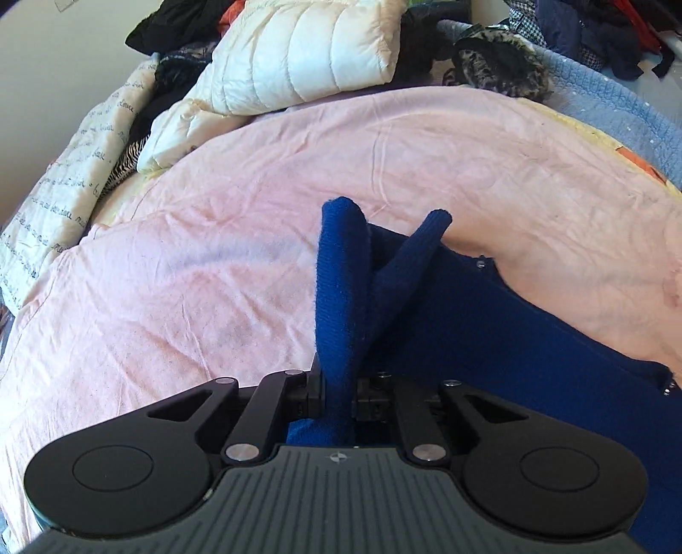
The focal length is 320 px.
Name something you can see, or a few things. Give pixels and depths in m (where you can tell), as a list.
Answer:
- bedspread (191, 276): 0.263 m
- blue blanket (618, 98)
- blue garment (511, 341): 0.176 m
- patterned quilt (65, 191)

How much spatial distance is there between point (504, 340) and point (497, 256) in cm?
6.5

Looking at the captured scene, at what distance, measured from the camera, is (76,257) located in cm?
35.2

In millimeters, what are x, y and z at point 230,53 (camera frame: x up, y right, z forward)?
(338, -156, 356)

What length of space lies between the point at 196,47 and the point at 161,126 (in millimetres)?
239

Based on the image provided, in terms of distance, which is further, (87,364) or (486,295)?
(87,364)

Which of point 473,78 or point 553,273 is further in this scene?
point 473,78

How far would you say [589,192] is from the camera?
218 millimetres

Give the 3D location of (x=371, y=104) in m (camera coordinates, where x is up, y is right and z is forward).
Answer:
(0.205, 0.040, 0.319)

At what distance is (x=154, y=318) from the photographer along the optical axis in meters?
0.249

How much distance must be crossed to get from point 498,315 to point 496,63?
1.133 feet

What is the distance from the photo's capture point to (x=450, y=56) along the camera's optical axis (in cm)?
36.6

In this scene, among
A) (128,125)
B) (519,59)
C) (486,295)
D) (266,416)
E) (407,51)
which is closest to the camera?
(266,416)

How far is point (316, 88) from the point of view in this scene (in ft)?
1.125

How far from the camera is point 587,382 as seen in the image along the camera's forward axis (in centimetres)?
15.0

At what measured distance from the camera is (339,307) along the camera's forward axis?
107mm

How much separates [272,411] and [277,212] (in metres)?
0.227

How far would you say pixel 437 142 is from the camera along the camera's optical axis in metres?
0.271
